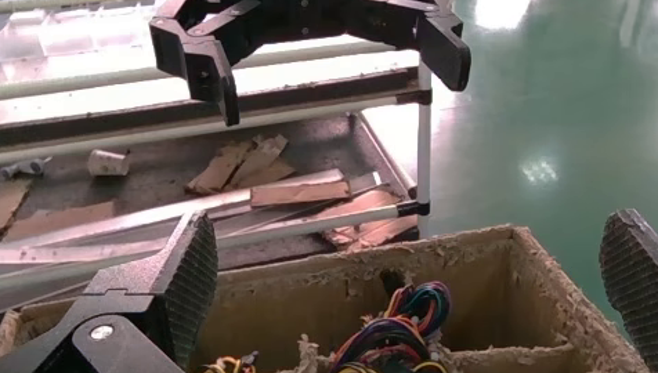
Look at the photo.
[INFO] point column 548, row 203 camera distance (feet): 8
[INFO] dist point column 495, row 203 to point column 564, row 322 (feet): 7
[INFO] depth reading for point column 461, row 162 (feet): 9
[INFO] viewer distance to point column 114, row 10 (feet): 5
